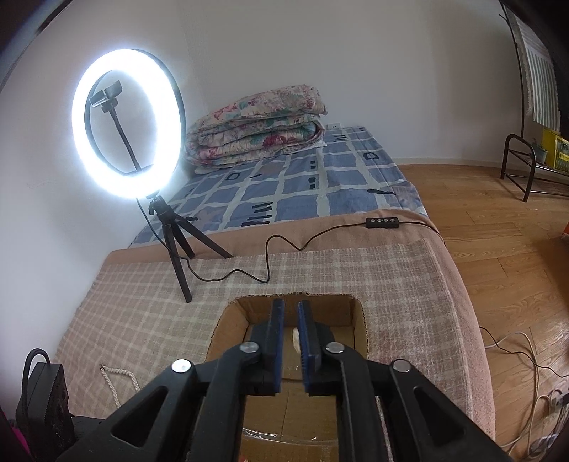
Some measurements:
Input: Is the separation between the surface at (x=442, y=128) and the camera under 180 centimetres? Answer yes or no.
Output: yes
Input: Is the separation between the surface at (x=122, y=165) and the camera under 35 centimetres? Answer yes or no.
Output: no
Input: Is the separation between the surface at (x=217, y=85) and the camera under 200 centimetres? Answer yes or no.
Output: yes
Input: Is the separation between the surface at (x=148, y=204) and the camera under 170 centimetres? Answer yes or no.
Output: yes
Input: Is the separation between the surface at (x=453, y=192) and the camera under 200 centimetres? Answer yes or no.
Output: yes
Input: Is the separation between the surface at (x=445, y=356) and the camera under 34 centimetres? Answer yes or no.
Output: yes
